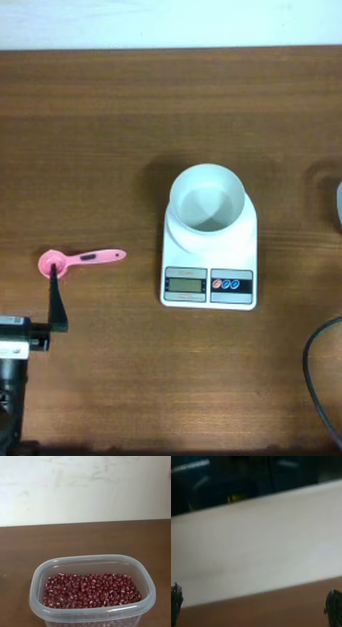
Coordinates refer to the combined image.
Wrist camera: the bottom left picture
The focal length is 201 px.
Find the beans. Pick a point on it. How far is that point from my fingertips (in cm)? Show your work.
Where the fingertips would meet: at (88, 619), depth ≈ 9.5 cm
Beans: at (91, 590), depth ≈ 29.4 cm
Ahead = object depth − fingertip depth = 29.4 − 9.5 = 19.9 cm
Right of the fingertips ≈ 0.3 cm
Down from the fingertips ≈ 3.0 cm
Distance = √(ahead² + right² + down²) = √(19.9² + 0.3² + 3.0²) = 20.1 cm
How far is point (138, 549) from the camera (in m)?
0.491
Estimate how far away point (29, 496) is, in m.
0.578
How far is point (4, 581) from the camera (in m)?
0.385
